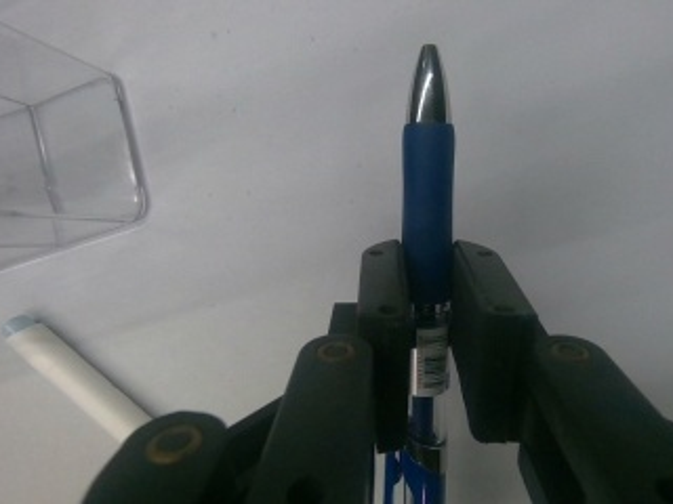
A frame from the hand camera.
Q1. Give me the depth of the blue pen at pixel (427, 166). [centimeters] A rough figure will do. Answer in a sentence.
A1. The estimated depth of the blue pen at pixel (427, 166) from the camera is 8 cm.

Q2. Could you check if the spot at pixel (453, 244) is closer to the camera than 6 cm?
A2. no

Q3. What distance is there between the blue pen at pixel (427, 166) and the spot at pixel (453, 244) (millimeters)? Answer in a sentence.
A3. In the real scene, the blue pen at pixel (427, 166) and the spot at pixel (453, 244) are separated by 18 mm, point to point.

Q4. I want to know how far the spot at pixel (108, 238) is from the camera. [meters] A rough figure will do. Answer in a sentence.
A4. In this image, the depth of the spot at pixel (108, 238) is roughly 0.19 m.

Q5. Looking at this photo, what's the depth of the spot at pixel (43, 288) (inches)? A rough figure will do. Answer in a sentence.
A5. In this image, the depth of the spot at pixel (43, 288) is roughly 8 in.

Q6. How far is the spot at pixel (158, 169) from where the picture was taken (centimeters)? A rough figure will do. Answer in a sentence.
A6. The depth of the spot at pixel (158, 169) is 18 cm.

